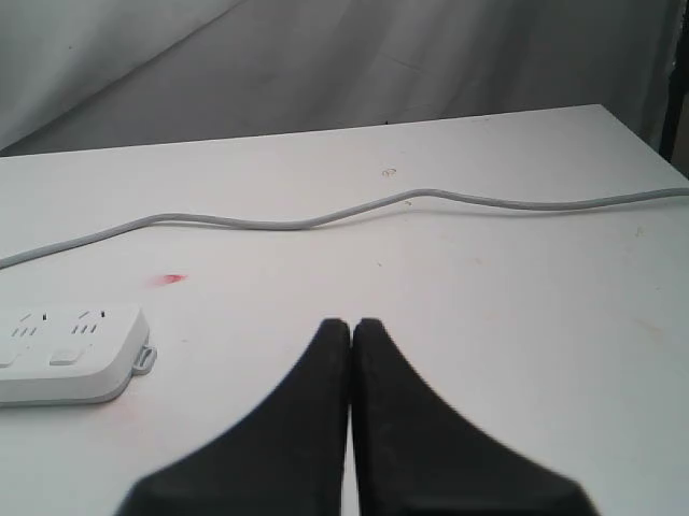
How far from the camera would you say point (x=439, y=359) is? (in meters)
0.347 m.
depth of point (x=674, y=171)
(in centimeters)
51.8 cm.
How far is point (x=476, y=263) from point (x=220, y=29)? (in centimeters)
65.8 cm.
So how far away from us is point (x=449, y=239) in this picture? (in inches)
18.0 in.
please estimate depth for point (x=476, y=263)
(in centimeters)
42.6 cm.
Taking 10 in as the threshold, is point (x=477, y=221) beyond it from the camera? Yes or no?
Yes.
